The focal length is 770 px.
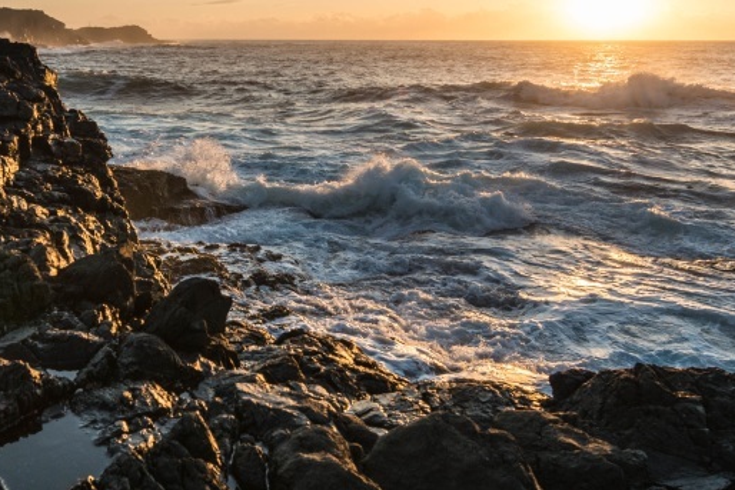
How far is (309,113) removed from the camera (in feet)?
138

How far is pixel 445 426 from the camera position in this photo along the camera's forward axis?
23.1ft

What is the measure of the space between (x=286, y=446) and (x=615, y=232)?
47.9 feet

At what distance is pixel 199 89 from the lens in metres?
53.5

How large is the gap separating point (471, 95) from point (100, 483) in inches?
1870

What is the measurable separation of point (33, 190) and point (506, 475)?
12.3 metres

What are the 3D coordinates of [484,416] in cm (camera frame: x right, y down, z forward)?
(128, 187, 854)

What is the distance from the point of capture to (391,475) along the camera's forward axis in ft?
22.4

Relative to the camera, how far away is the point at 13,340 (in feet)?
30.0

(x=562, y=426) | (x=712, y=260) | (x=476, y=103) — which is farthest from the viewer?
(x=476, y=103)

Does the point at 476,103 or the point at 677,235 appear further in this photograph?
the point at 476,103

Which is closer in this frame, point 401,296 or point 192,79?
point 401,296

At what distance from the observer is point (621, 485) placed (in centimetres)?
723

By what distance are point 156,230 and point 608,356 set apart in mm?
10991

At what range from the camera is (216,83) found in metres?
57.8

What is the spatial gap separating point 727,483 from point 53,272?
29.6 feet

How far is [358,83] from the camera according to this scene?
6002 cm

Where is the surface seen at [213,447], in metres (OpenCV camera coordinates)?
(-1.37, 1.80, 6.94)

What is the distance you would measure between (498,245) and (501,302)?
4186mm

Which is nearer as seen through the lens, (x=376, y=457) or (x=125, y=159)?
(x=376, y=457)

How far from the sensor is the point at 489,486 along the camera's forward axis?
21.7ft

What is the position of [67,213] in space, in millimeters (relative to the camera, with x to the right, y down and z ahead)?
(-5703, -616, 14534)

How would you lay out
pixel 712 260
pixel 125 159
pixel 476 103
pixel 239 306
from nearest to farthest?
pixel 239 306 < pixel 712 260 < pixel 125 159 < pixel 476 103
